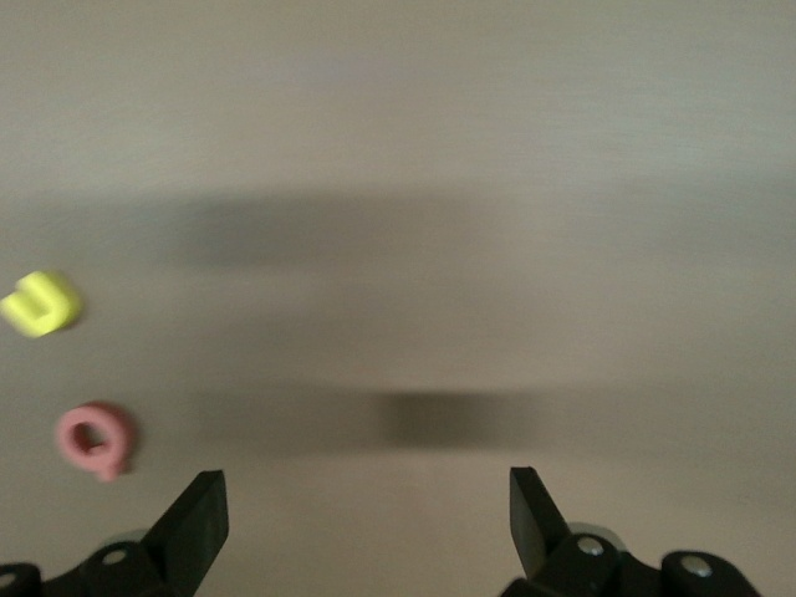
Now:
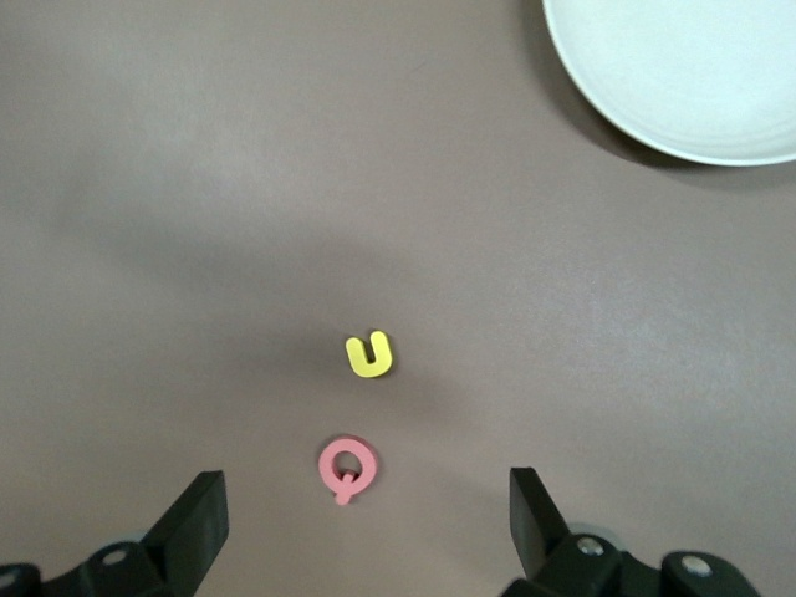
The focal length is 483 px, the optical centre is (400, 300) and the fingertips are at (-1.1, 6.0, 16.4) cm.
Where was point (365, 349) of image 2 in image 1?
[28, 301]
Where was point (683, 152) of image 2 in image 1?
out of view
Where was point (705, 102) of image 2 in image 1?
out of view
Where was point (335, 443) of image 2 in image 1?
[62, 420]
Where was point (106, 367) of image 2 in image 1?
out of view
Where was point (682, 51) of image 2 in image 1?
out of view
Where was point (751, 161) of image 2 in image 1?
out of view
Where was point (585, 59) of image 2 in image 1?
out of view
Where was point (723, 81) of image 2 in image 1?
out of view
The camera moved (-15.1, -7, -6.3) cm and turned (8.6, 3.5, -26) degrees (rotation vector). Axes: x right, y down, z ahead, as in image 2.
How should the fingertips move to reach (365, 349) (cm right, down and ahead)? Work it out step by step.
Same point in image 1: (28, 301)
Lens distortion: small
Without the rotation = (28, 301) rotated by (-8.6, -3.5, 26) degrees = (8, 197)
Parallax in x = 8 - 365 = -357 px
Pixels from centre = 8 - 400 = -392 px
Depth = (focal length · move right - pixels from centre · move ahead) / parallax = (483 · (-15.1) - (-392) · (-6.3)) / (-357) = (-7293.3 - 2469.6) / (-357) = -9762.9 / (-357) = 27.3 cm
Right of the camera = (x - centre x) · depth / focal length = (365 - 400) · 27.3 / 483 = -2.0 cm
Down from the camera = (y - centre y) · depth / focal length = (349 - 300) · 27.3 / 483 = 2.8 cm
From the fingertips = (right, down, depth) - fingertips = (-2.0, 2.8, 27.3) - (-1.1, 6.0, 16.4) = (-0.9, -3.2, 10.9) cm
Would the fingertips close on that exact spot? no
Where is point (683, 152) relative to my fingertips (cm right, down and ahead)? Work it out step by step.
Same point in image 1: out of view, so can't triangulate
Estimated depth ≈ 24.0 cm
Right of the camera ≈ 14.2 cm
Down from the camera ≈ -7.5 cm
From the fingertips = (right, down, depth) - fingertips = (14.2, -7.5, 24.0) - (-1.1, 6.0, 16.4) = (15.3, -13.5, 7.6) cm
Would the fingertips close on that exact spot? no
